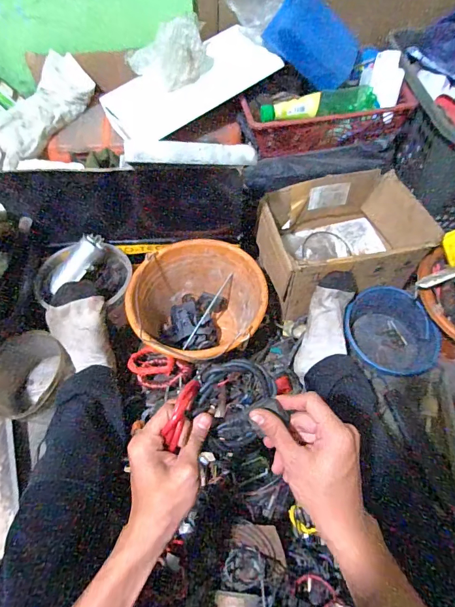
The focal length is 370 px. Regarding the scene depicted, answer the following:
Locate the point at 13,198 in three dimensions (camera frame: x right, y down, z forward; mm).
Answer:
(-362, -178, 619)

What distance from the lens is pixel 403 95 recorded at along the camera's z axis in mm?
739

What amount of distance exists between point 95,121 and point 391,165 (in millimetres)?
629

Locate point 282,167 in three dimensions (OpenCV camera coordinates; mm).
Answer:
(113, -278, 748)

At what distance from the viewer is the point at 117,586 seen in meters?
0.310

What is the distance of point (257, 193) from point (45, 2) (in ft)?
1.765

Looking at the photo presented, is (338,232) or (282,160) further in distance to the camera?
(338,232)

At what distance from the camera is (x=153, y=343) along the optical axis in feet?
2.078

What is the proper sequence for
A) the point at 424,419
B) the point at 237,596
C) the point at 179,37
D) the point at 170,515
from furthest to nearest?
the point at 424,419 → the point at 179,37 → the point at 237,596 → the point at 170,515

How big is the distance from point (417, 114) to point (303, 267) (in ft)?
1.269

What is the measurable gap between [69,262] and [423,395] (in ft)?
2.373

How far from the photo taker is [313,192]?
776 mm

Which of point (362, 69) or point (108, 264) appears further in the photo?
point (362, 69)

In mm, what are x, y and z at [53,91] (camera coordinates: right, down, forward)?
(-365, -444, 765)

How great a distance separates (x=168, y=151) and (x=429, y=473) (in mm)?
706

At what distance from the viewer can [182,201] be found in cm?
76.2

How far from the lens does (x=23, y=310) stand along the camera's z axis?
69.1 cm

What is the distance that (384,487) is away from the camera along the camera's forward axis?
0.704m

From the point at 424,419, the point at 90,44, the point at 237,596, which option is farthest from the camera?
the point at 90,44

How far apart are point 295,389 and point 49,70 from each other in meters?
0.827

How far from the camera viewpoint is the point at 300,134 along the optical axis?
72.6 cm

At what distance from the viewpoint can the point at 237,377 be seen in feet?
1.307

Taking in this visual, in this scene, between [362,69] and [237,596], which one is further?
[362,69]
